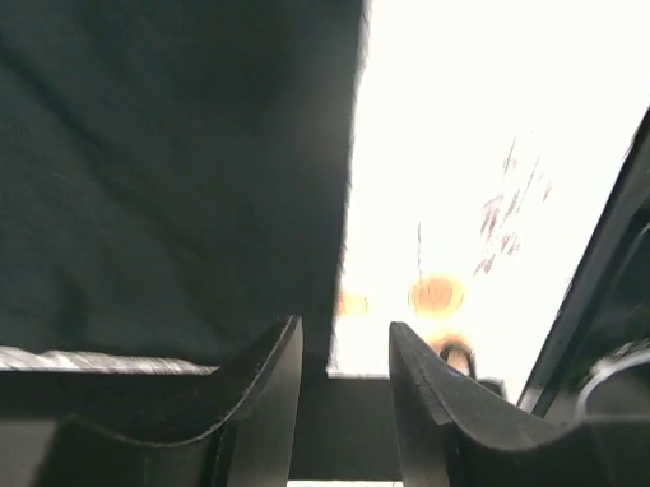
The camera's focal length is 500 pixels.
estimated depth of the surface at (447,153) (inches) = 7
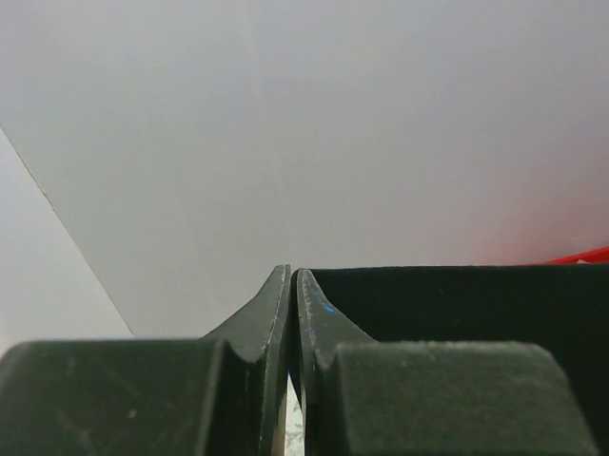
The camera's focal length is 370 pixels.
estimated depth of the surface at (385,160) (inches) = 27
